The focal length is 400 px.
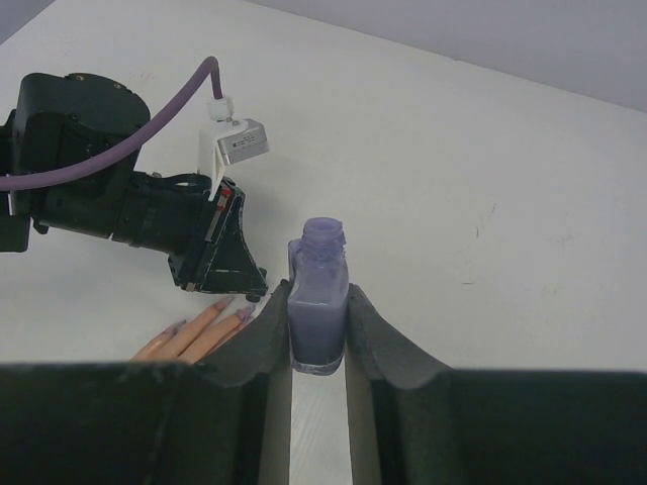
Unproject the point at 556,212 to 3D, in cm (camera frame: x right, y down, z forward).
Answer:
(28.4, -4.3, 48.0)

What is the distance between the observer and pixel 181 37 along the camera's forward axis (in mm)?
652

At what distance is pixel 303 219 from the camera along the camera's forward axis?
1.586 ft

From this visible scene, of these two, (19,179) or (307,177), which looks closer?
(19,179)

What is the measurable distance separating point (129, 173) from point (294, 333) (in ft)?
0.713

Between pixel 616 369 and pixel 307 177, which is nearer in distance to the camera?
pixel 616 369

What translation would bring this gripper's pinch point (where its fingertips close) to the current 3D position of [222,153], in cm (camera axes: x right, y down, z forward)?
(-8.0, -9.4, 16.6)

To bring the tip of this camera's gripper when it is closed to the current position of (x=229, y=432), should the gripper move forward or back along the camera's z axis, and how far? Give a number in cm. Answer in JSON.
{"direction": "back", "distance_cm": 9.7}

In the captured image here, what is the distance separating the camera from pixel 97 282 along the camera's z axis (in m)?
0.452

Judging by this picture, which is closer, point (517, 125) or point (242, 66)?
point (517, 125)

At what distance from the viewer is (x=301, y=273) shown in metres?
0.126

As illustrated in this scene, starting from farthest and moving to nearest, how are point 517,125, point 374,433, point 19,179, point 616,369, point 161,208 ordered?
point 517,125 → point 616,369 → point 161,208 → point 19,179 → point 374,433

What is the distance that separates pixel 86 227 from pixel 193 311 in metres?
0.168

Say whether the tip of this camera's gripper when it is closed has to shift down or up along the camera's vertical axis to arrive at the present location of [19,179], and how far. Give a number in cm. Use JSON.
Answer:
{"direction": "up", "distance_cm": 5.9}

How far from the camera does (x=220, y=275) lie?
36.9 cm

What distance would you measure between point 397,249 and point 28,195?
13.75 inches

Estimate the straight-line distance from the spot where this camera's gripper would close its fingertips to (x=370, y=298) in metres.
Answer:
0.293

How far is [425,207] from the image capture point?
48.7 cm

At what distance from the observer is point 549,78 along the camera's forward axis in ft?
1.868

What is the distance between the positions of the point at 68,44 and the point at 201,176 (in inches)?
20.89

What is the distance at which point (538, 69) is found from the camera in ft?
1.860

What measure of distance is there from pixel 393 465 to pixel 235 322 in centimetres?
37.3

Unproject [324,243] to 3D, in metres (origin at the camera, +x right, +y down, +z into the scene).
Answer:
(0.000, -0.002, 0.125)

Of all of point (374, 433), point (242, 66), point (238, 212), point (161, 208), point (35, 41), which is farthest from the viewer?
point (35, 41)

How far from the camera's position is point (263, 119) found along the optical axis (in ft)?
1.844

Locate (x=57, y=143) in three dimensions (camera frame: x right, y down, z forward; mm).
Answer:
(-164, -64, 239)

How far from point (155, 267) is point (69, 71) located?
40.4 cm
